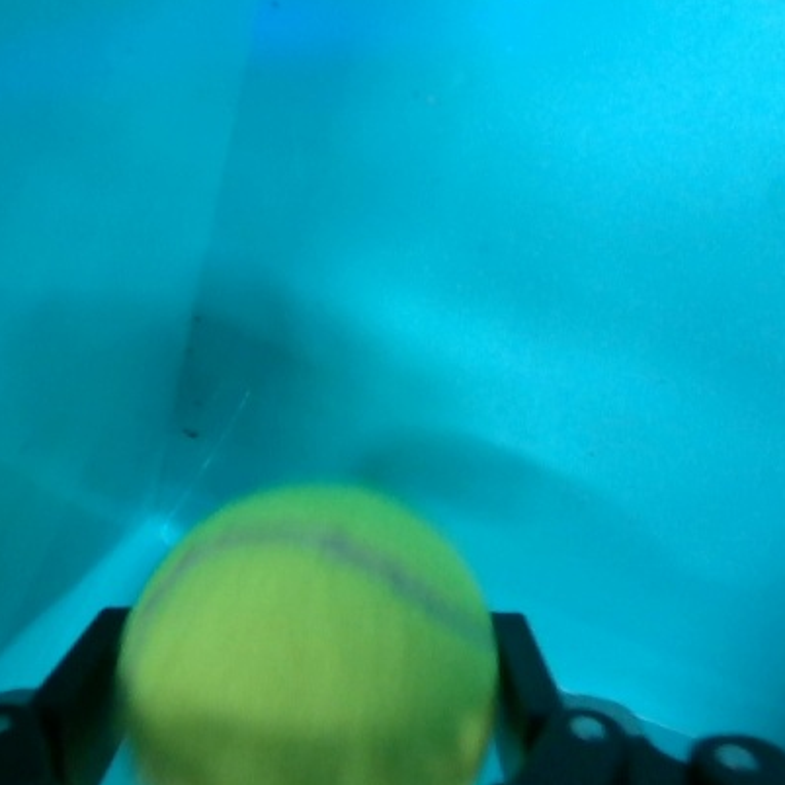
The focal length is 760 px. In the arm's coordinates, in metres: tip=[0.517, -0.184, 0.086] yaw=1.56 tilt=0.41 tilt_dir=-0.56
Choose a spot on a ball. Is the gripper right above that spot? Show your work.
Ball: at (309, 659)
Where the gripper would land: (367, 502)
Error right in the image: about 0.006 m, after correcting for the viewing angle (in raw pixels, the point is left of the landing spot)
Error up in the image: about 0.020 m, after correcting for the viewing angle (in raw pixels, the point is below the landing spot)
Image right, in the arm's axes = (cos(yaw), sin(yaw)) = (cos(1.56), sin(1.56)) = (0.011, 1.000)
Image up, in the arm's axes = (-sin(yaw), cos(yaw)) = (-1.000, 0.011)
Move = error right * image right + error up * image up = 0.006 * (0.011, 1.000) + 0.020 * (-1.000, 0.011) = (-0.020, 0.006) m
Goal = tip + move = (0.517, -0.184) + (-0.020, 0.006) = (0.497, -0.178) m
Distance to move = sqrt((-0.020)^2 + 0.006^2) = 0.021 m
Lined up (within 0.02 m)? 0.021 >= 0.02, so no
